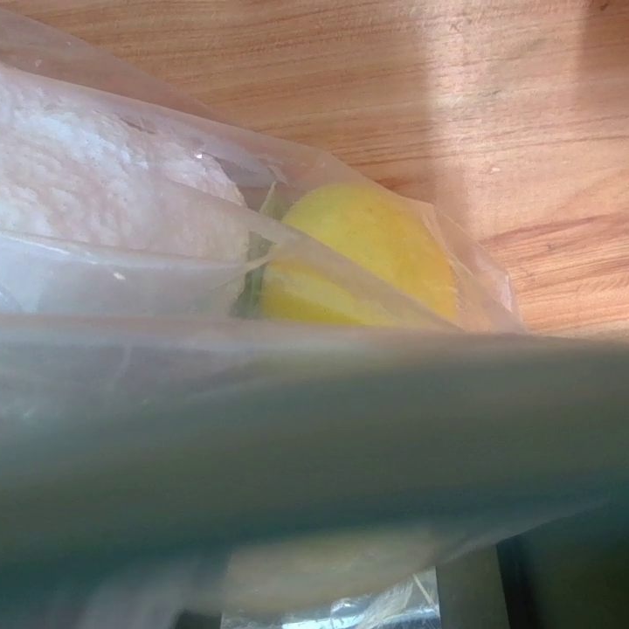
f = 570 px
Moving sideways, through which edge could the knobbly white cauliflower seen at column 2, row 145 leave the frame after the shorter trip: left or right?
left
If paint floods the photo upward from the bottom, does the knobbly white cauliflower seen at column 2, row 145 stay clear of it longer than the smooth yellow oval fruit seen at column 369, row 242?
yes
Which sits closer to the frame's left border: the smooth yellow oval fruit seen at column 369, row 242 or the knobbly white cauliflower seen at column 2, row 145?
the knobbly white cauliflower
